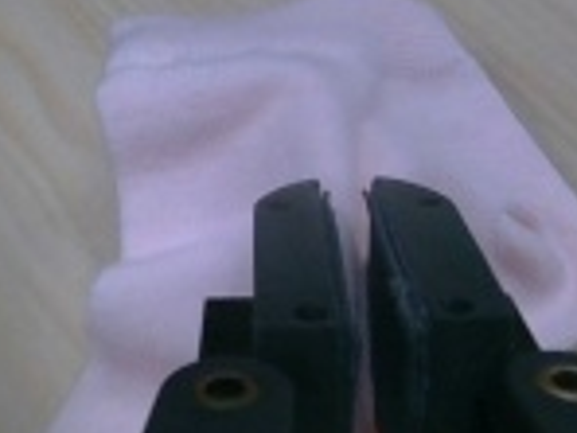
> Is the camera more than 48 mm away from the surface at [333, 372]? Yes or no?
Yes
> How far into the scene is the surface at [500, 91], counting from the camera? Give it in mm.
171
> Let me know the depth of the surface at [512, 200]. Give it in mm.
146
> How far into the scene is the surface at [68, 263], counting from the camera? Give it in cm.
16.4
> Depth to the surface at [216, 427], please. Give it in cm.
6.4
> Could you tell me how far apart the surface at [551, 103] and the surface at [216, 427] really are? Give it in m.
0.124
